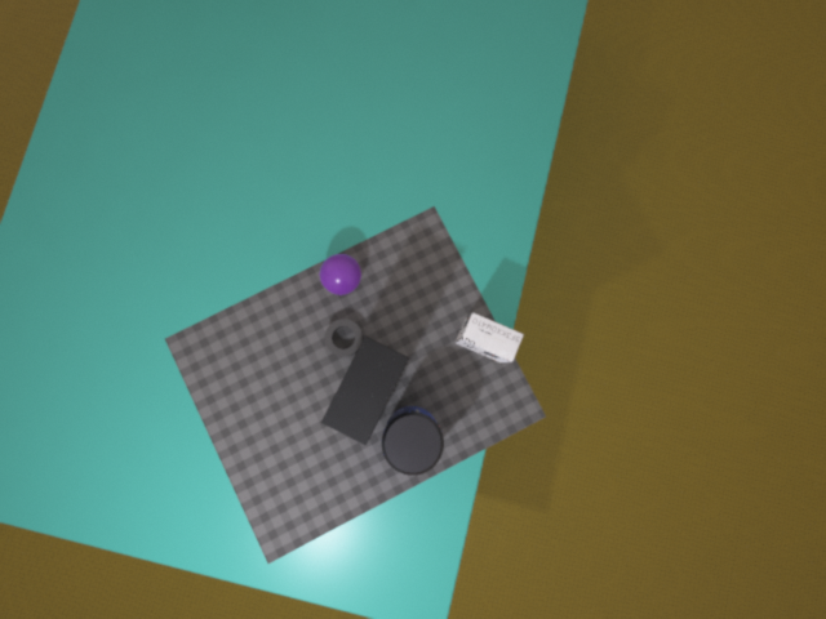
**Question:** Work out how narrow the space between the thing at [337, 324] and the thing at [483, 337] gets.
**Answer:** 130 millimeters

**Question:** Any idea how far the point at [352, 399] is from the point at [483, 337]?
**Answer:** 184 millimeters

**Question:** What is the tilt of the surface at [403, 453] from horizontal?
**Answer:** 0°

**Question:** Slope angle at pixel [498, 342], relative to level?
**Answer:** 0°

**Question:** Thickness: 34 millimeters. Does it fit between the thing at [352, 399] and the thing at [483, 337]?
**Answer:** yep

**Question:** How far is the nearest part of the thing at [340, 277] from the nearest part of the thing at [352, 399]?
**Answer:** 74 millimeters

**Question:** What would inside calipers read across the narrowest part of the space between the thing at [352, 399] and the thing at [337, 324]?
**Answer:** 12 millimeters

